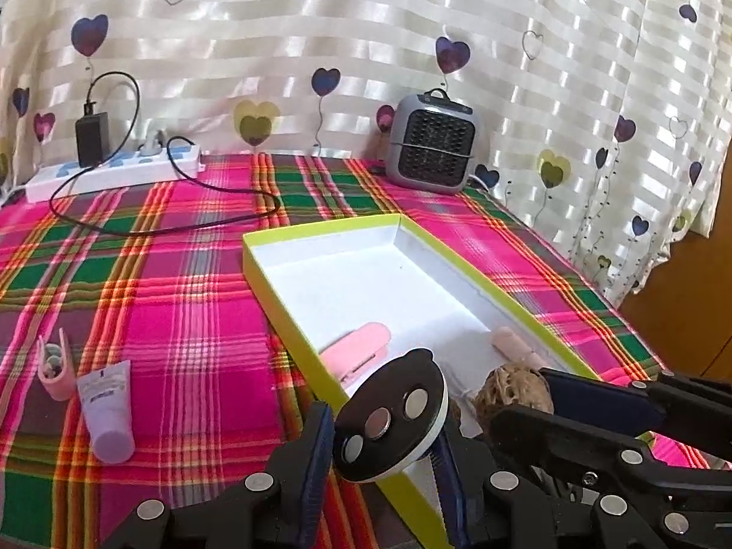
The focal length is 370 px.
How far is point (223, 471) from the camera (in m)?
0.154
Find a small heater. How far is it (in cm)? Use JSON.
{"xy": [433, 133], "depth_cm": 43.8}
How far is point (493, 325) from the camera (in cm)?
27.2
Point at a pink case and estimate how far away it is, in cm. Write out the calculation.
Pixel: (364, 346)
Opposite edges: (347, 334), (367, 364)
Size in pixels = √((367 − 347)² + (364 − 334)²) = 36 px
True size ≈ 2.0 cm
Distance from the camera = focal length × true size ÷ size in pixels = 370 × 2.0 ÷ 36 = 20.6 cm
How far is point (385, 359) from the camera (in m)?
0.231
